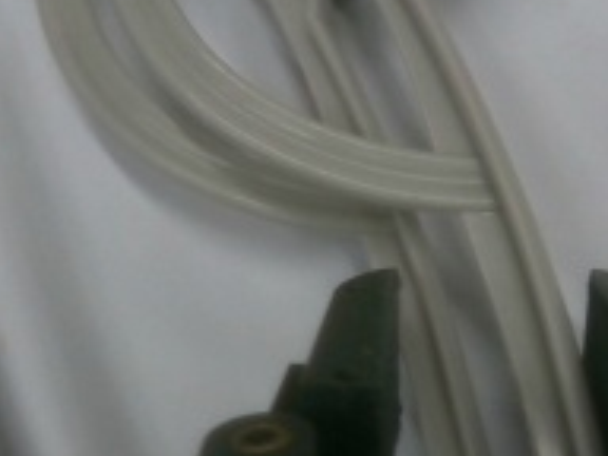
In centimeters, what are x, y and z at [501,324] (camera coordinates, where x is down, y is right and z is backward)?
(1.3, 2.6, -8.9)

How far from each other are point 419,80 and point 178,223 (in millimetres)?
45

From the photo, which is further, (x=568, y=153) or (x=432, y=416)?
(x=568, y=153)

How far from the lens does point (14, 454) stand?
10.6 cm

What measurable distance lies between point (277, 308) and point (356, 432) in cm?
3.8

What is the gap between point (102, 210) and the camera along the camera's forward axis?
124 millimetres

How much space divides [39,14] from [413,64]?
0.079 meters

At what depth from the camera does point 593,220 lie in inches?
4.69

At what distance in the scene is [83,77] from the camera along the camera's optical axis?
13.5 centimetres

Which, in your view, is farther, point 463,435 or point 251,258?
point 251,258

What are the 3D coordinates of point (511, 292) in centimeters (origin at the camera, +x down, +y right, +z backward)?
(0.9, 2.8, -8.9)

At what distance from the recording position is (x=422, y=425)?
89 millimetres

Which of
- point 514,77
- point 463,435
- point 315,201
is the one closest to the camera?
point 463,435

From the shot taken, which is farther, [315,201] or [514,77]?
[514,77]

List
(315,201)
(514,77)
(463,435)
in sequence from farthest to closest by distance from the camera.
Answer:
1. (514,77)
2. (315,201)
3. (463,435)

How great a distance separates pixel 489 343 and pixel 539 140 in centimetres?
5.1

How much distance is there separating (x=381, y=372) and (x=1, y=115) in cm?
10.0

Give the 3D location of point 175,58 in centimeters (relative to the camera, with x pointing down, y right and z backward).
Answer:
(-2.8, -2.1, -12.5)

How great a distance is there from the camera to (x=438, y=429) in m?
0.089

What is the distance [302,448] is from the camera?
0.218 ft

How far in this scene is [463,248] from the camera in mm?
99

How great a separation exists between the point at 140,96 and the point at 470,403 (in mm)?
79

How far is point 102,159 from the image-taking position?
0.425ft
